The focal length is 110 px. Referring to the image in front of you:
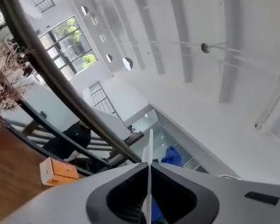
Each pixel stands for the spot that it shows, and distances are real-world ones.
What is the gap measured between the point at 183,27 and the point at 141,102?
9.716ft

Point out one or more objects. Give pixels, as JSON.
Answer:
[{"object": "white plate", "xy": [150, 144]}, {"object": "blue cloth", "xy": [174, 155]}]

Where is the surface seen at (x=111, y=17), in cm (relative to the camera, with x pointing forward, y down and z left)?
(449.0, -496.5, 160.1)

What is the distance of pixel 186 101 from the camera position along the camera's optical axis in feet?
10.385

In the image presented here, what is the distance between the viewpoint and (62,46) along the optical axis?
5264mm

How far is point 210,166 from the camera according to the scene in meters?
3.151

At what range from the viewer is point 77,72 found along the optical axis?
643.4 cm

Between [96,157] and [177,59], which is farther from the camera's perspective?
[177,59]

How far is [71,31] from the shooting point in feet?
16.602

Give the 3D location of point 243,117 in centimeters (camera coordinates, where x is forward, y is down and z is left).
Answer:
(208.2, 14.3, -266.2)

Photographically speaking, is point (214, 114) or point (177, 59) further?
point (177, 59)

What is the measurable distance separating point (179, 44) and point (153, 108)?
8.044ft

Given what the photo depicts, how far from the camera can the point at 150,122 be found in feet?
16.809

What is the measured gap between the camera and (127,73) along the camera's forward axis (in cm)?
605.3

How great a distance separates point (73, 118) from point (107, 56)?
4.834 m

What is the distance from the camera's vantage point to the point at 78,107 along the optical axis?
484 mm

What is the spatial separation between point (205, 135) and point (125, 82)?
189.05 inches

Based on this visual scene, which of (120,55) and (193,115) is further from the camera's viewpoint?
(120,55)
